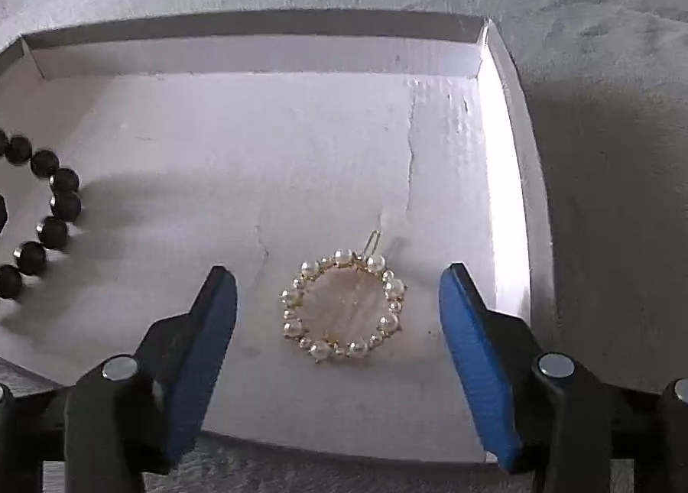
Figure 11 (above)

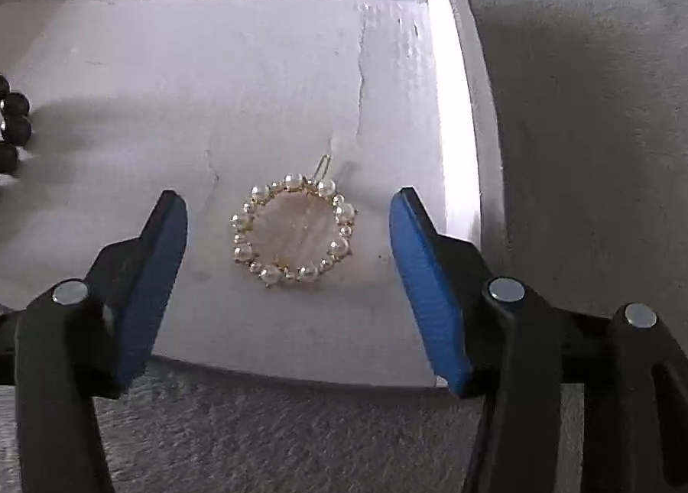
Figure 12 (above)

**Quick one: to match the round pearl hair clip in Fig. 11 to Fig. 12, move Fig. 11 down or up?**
up

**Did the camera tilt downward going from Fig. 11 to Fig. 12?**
yes

